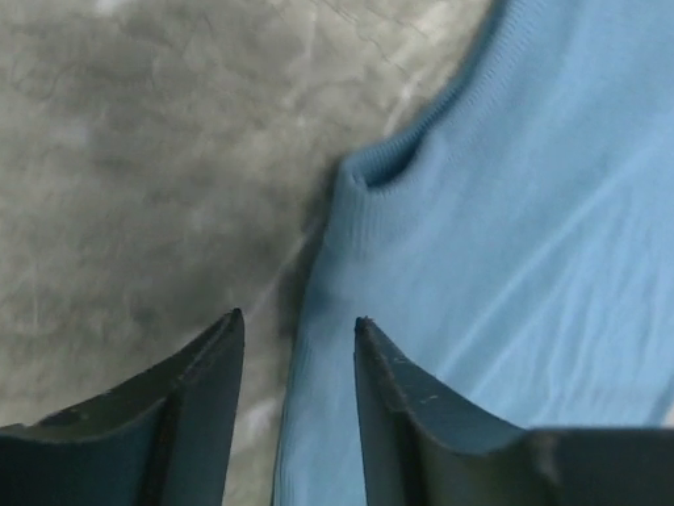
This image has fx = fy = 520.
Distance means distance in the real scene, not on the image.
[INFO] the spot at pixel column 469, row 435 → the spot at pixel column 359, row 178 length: 98 millimeters.
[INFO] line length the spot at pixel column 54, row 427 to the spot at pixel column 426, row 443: 49 millimeters.
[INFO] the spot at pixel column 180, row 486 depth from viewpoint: 82 millimeters.
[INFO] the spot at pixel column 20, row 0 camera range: 97 millimeters.
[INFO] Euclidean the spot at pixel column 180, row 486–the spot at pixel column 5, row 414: 75 millimeters.
